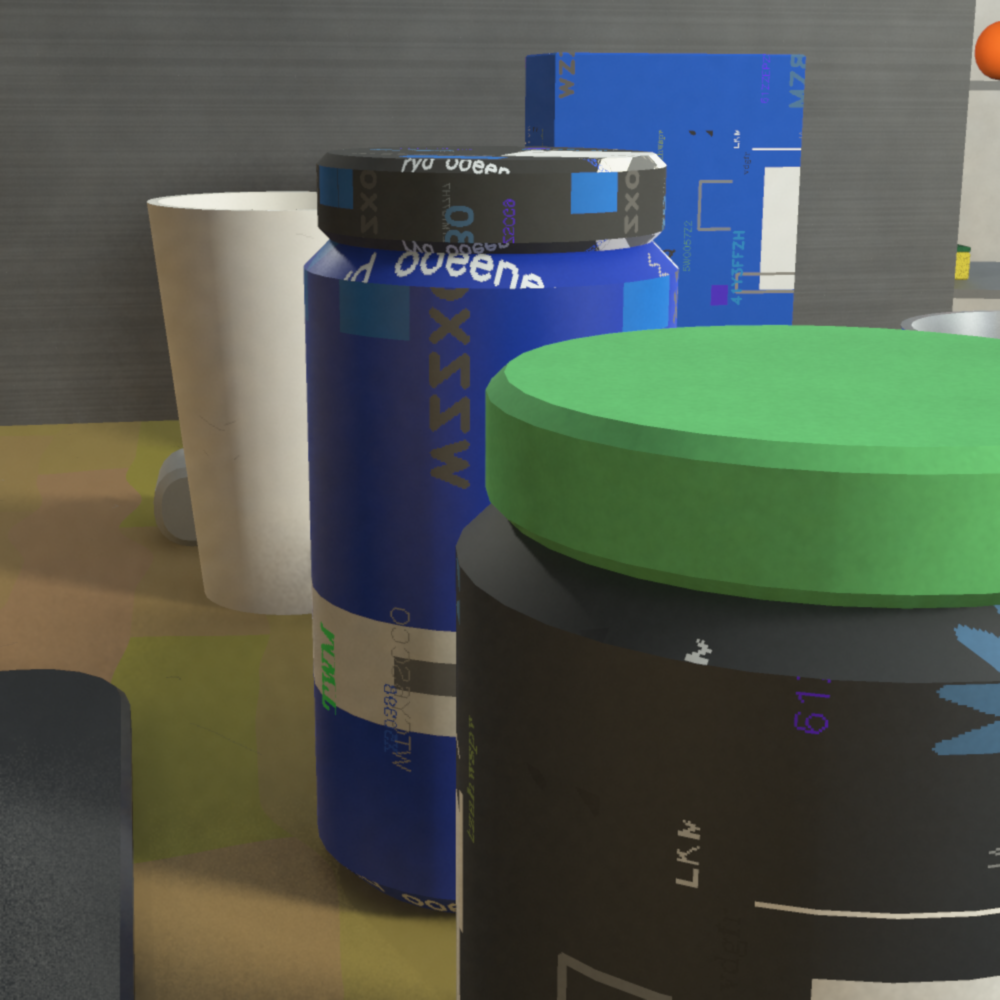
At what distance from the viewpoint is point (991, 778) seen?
0.471ft

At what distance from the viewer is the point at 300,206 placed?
19.16 inches

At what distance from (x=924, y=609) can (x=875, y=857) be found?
0.02 metres

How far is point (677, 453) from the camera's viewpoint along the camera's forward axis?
0.477ft

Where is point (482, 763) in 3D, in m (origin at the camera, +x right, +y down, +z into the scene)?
(-0.002, 0.028, 0.170)

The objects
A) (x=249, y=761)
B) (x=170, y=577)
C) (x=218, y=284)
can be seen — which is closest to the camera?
(x=249, y=761)

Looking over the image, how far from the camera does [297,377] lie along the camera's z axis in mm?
433

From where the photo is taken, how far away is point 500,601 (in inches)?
6.37

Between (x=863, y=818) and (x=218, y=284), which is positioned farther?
(x=218, y=284)

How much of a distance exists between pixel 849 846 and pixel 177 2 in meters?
0.71

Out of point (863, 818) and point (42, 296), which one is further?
point (42, 296)

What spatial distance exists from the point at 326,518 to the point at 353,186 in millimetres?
59

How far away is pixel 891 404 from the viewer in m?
0.16

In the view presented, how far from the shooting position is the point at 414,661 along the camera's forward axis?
27.7 cm

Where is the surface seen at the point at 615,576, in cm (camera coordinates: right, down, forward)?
(1.1, 0.7, 15.4)

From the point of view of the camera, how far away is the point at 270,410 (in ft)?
1.43

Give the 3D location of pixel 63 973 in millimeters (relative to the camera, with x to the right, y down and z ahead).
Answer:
(-69, 75, 254)

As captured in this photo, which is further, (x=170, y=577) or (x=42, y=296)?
(x=42, y=296)

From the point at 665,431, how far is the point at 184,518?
389 mm

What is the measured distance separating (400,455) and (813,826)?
0.448 feet

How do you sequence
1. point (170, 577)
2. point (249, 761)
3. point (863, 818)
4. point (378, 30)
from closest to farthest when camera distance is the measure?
point (863, 818) < point (249, 761) < point (170, 577) < point (378, 30)

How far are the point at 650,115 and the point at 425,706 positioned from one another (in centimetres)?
39.3

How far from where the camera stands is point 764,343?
0.20 meters
